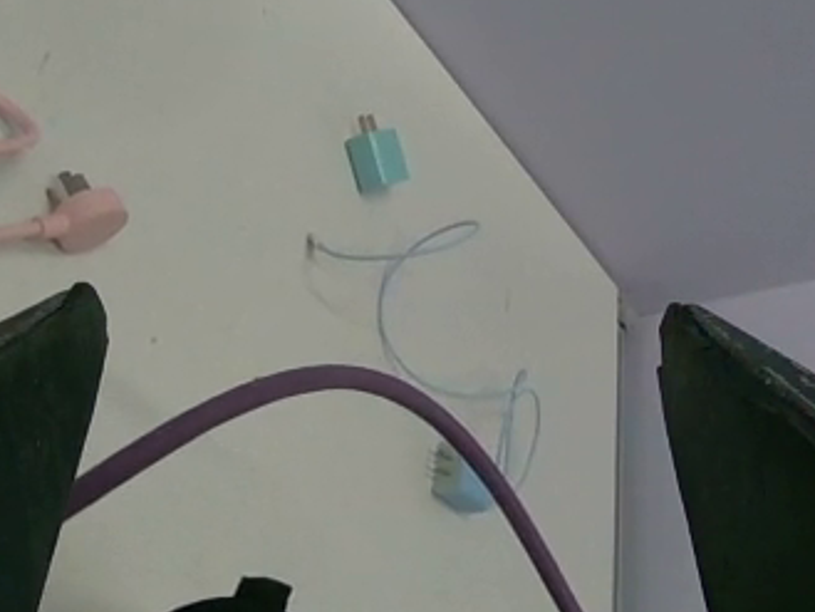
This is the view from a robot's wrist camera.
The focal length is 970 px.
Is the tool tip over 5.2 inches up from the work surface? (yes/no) Yes
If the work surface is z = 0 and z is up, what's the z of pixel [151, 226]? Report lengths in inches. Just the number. 0.0
